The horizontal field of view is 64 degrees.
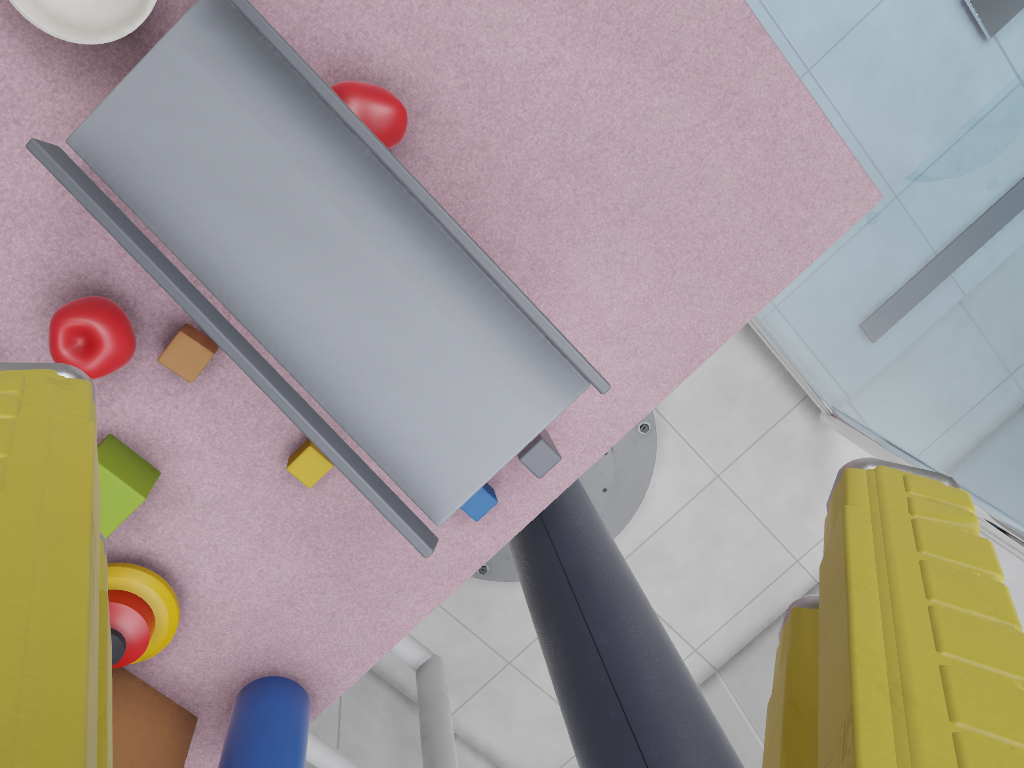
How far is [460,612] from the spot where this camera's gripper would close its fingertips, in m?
1.618

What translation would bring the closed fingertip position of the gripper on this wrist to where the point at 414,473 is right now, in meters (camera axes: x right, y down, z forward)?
(-0.057, 0.035, 0.395)

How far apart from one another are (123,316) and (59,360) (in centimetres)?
5.1

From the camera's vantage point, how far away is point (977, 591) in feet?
0.348

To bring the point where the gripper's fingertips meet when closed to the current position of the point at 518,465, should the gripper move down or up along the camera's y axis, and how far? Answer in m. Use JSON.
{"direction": "down", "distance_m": 0.046}

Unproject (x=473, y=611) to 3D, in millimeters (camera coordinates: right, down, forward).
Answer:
(-80, 474, 1700)

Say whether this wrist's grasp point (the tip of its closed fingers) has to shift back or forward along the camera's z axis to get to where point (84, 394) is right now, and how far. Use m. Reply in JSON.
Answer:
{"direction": "back", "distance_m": 0.023}

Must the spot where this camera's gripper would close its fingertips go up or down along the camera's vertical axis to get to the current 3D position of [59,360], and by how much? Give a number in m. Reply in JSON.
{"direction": "up", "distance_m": 0.040}

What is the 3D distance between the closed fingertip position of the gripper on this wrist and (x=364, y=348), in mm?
401

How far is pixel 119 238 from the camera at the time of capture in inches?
19.47

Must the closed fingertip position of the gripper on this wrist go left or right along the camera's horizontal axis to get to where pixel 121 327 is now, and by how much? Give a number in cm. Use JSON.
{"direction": "left", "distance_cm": 26.5}

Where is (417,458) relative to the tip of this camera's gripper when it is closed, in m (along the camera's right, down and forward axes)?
(-0.055, 0.025, 0.394)

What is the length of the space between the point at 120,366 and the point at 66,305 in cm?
5.4

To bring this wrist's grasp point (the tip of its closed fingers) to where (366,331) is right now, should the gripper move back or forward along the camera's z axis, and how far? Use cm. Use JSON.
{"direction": "forward", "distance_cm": 38.7}

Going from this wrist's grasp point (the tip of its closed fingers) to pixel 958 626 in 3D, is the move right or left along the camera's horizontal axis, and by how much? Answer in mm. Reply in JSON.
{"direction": "right", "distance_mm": 62}

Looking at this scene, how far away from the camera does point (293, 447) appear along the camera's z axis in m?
0.664

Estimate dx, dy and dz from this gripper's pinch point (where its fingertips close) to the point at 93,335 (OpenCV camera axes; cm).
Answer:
(-28.0, -5.7, 41.6)

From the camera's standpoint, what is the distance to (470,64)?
59.7 centimetres

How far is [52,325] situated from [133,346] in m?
0.052

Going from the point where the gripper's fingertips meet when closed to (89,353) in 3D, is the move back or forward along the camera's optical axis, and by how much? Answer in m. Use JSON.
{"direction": "forward", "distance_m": 0.419}
